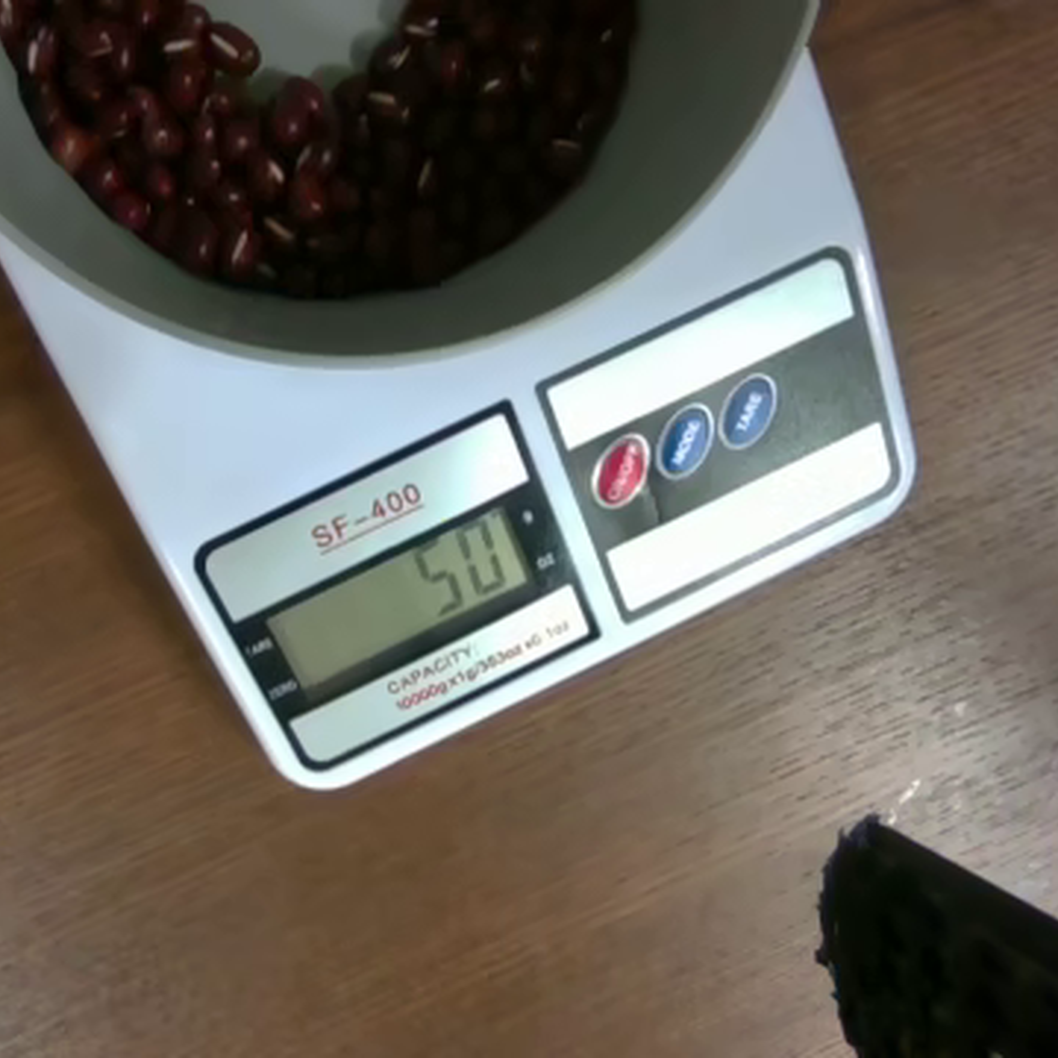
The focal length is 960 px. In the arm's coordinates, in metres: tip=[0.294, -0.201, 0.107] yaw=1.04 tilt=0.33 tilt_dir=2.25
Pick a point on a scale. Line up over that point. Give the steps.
Scale: at (745, 545)
Going straight down, the gripper lands at: (332, 628)
Error right in the picture ≈ 0.088 m
Error up in the picture ≈ 0.016 m
Picture right, in the arm's axes = (cos(yaw), sin(yaw)) = (cos(1.04), sin(1.04)) = (0.506, 0.862)
Picture up, in the arm's axes = (-sin(yaw), cos(yaw)) = (-0.862, 0.506)
Move = error right * picture right + error up * picture up = 0.088 * (0.506, 0.862) + 0.016 * (-0.862, 0.506) = (0.031, 0.084) m
Target = tip + move = (0.294, -0.201) + (0.031, 0.084) = (0.325, -0.117) m
Length of the move = sqrt(0.031^2 + 0.084^2) = 0.090 m
Lined up before moving (within 0.02 m)? 0.090 >= 0.02, so no
